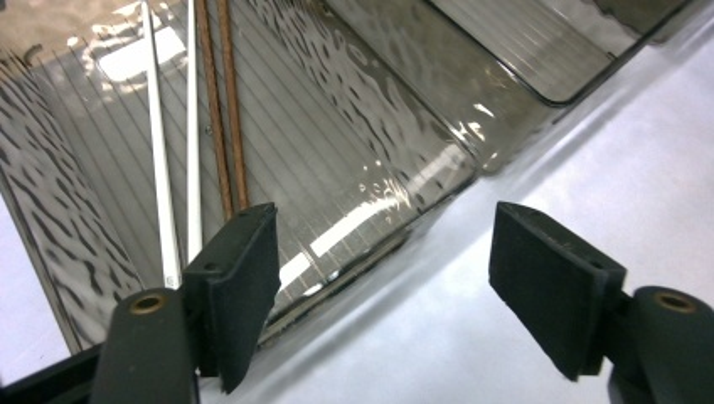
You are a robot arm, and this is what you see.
From where the picture was taken, the surface at [61, 288] is about 12.2 centimetres away.
The surface at [221, 221] is at a depth of 20.6 centimetres.
Looking through the camera, the surface at [248, 290] is about 7.8 centimetres away.
The camera is separated from the surface at [532, 37] by 26.9 centimetres.
Looking through the camera, the surface at [371, 182] is about 22.0 centimetres away.
In the real scene, the surface at [98, 53] and the surface at [221, 221] are separated by 15.2 centimetres, point to point.
